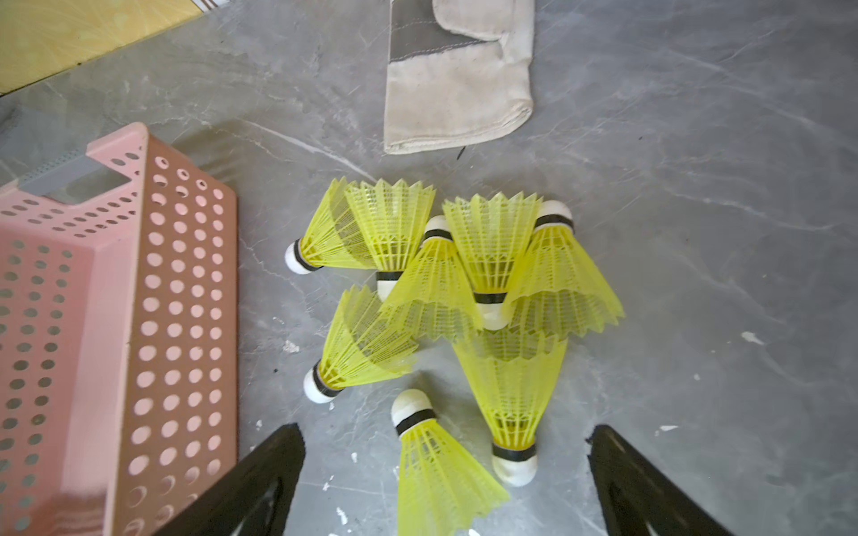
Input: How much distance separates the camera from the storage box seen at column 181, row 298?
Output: I'd say 21.6 centimetres.
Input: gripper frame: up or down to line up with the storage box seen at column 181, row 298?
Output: Move down.
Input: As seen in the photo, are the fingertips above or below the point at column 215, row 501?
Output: In the photo, the fingertips are above the point at column 215, row 501.
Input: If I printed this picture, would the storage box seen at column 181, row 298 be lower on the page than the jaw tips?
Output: No.
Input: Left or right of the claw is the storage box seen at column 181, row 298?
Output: Left, no doubt.
